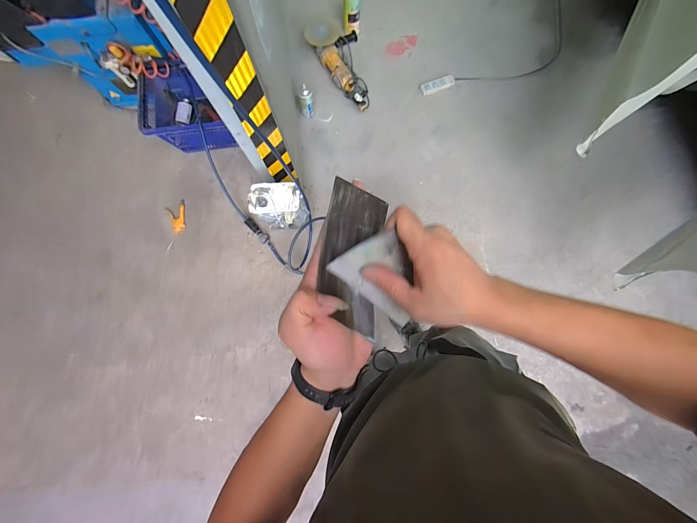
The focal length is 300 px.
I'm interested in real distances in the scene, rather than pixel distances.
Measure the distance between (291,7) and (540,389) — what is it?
193.6 cm

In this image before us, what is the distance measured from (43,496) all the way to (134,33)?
5.734 ft

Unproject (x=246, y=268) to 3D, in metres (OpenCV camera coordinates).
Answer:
(-0.458, 0.032, 1.369)

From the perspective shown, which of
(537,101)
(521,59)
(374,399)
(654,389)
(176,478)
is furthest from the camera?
(521,59)

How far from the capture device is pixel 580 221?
145.3 cm

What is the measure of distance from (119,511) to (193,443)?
32.3 centimetres

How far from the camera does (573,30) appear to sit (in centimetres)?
148.4

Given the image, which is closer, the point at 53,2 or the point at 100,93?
the point at 53,2

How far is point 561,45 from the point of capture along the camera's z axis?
59.15 inches

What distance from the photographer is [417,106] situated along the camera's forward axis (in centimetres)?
150.6

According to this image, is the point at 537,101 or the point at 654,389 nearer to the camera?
the point at 654,389

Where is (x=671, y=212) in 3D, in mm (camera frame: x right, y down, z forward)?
(1464, -220, 1379)

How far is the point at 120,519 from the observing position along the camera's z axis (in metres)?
1.147

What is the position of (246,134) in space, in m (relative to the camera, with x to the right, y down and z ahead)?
(-0.340, -0.421, 1.014)

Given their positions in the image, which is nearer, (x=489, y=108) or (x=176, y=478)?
(x=176, y=478)

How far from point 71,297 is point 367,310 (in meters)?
1.598

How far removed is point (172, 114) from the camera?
4.614ft

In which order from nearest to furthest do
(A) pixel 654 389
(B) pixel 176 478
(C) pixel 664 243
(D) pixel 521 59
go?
1. (A) pixel 654 389
2. (C) pixel 664 243
3. (B) pixel 176 478
4. (D) pixel 521 59

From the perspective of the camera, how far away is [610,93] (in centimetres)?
105.3

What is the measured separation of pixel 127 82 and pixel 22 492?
1.621 m

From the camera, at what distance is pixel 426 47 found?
1642 mm

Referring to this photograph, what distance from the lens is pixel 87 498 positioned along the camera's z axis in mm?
1125

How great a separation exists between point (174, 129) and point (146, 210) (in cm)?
38.8
